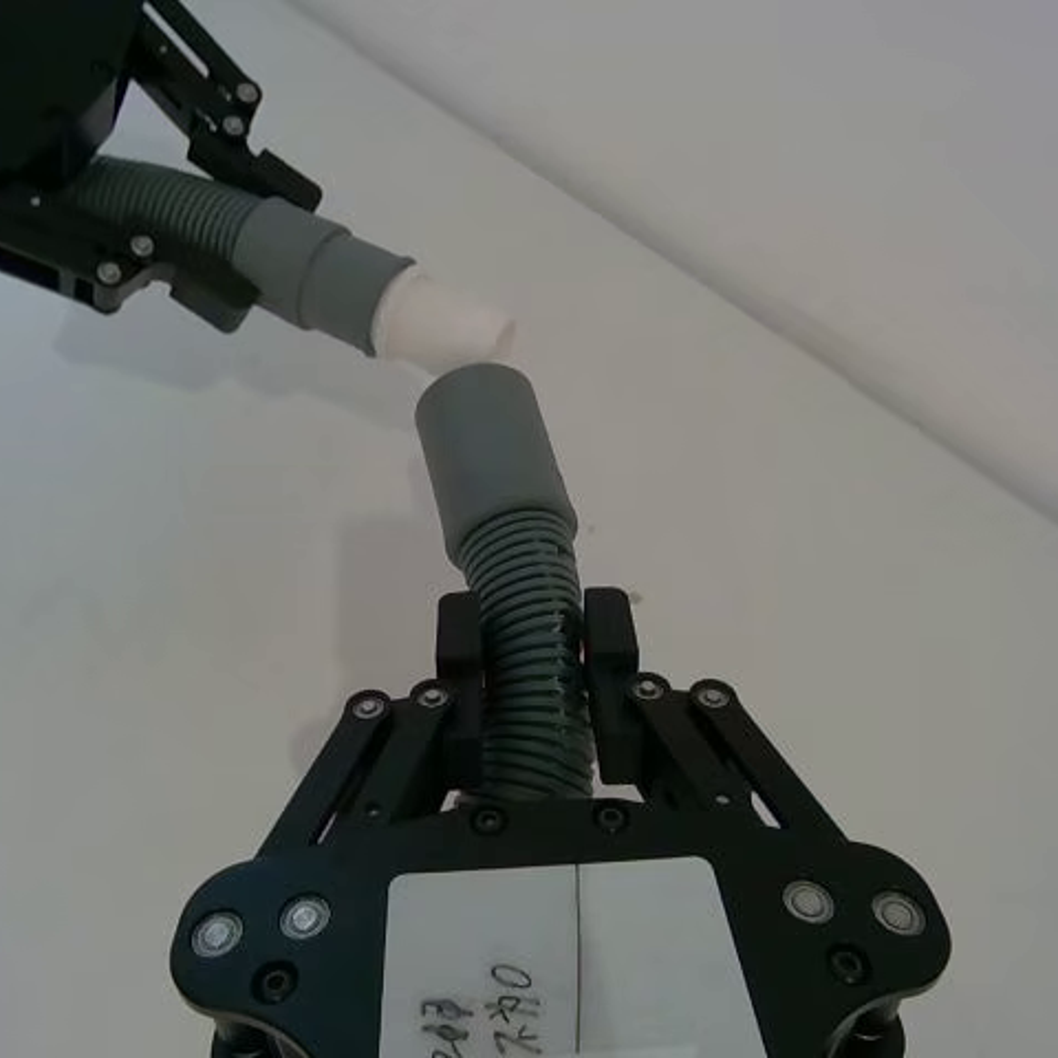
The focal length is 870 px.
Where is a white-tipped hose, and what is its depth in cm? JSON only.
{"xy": [430, 325], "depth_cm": 18.3}
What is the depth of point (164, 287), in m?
0.306
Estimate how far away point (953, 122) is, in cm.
27.5
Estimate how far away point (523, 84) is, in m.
0.380
